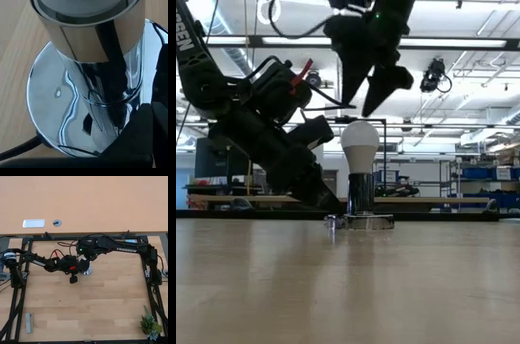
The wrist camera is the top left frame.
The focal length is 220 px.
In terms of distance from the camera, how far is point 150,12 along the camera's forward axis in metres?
0.16

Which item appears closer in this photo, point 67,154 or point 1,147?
point 67,154

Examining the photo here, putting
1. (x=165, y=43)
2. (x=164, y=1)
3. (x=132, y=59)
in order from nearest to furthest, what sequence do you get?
(x=132, y=59) → (x=165, y=43) → (x=164, y=1)

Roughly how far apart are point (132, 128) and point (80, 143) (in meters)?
0.05

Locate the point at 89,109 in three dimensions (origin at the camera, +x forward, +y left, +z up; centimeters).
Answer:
(11.9, -0.4, -1.4)

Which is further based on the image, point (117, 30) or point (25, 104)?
point (25, 104)

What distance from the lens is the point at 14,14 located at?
0.19 meters

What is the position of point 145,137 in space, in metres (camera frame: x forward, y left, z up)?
(0.068, -0.020, -0.017)

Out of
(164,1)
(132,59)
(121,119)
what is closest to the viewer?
(132,59)

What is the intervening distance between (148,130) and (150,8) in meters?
0.12

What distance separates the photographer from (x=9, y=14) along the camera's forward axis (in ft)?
0.64

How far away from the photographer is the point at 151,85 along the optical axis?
0.12m

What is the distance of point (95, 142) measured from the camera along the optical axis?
0.12m

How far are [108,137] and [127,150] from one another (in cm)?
5.4

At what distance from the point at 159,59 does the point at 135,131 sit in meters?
0.07

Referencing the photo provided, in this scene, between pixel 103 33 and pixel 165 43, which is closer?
pixel 103 33

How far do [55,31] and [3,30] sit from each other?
0.13 meters

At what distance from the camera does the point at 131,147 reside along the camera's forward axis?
0.206ft

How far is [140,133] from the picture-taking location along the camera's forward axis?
0.07 metres

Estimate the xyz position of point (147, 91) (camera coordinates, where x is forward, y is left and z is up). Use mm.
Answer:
(120, -36, -4)

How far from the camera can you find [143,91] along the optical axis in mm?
119

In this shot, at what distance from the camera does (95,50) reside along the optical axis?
7.2 cm

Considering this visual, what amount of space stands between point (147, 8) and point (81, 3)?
0.412ft
